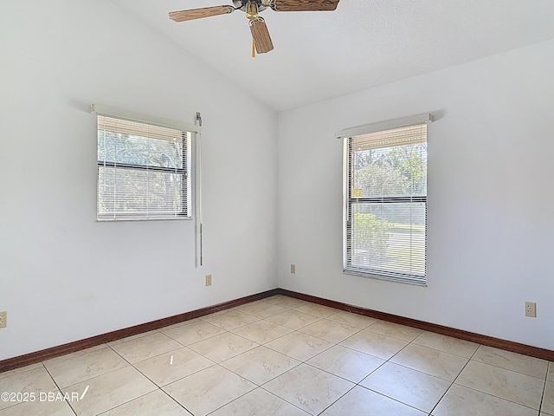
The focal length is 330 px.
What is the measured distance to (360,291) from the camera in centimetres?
357

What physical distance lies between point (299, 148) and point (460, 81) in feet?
6.14

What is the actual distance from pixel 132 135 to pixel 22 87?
85 cm

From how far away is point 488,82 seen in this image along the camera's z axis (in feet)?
9.07

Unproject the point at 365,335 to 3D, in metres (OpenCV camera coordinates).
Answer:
(0.80, 1.15, 3.00)

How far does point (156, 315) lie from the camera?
126 inches

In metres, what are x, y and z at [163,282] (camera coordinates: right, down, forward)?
(-1.12, 0.73, 3.26)

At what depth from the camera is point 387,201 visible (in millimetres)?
3387

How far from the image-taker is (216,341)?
289 centimetres

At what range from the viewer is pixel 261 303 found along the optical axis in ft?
13.2

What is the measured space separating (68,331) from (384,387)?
7.93ft

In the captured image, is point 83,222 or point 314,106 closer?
point 83,222

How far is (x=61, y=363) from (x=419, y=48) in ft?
12.3

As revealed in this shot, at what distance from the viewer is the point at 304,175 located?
4.12 metres

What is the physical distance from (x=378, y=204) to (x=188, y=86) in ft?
7.67

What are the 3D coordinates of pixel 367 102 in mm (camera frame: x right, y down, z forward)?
(963, -1119, 3535)

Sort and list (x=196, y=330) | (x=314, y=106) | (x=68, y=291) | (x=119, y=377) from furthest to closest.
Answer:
(x=314, y=106) → (x=196, y=330) → (x=68, y=291) → (x=119, y=377)

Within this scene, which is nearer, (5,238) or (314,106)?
(5,238)

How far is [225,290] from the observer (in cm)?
380

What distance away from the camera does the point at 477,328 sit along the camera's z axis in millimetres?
2812

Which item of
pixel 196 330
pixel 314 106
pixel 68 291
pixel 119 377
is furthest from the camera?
pixel 314 106

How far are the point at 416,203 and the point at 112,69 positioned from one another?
3.03 m
